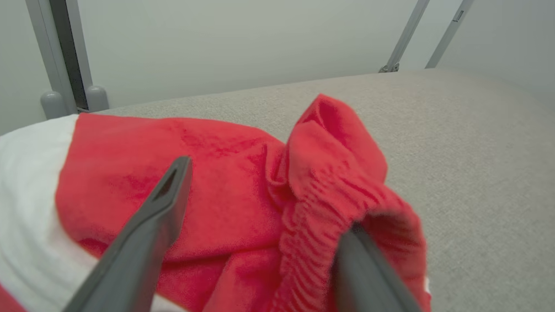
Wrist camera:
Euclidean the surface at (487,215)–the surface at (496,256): 47 millimeters
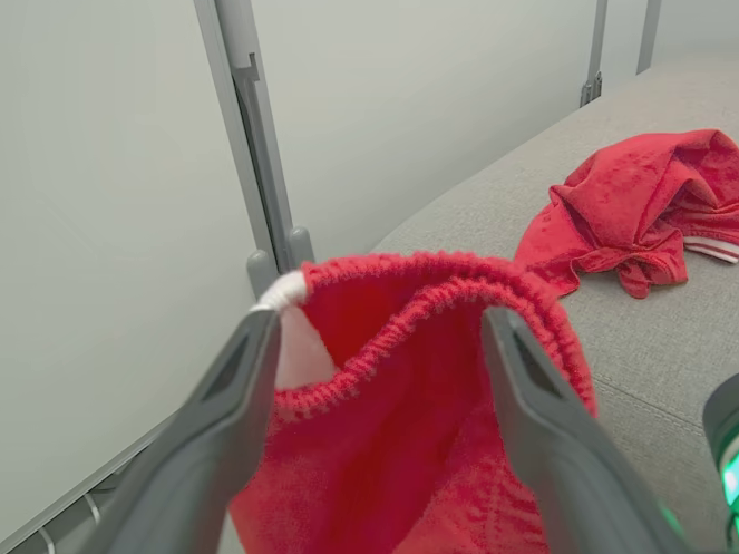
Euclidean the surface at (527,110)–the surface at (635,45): 378 millimeters
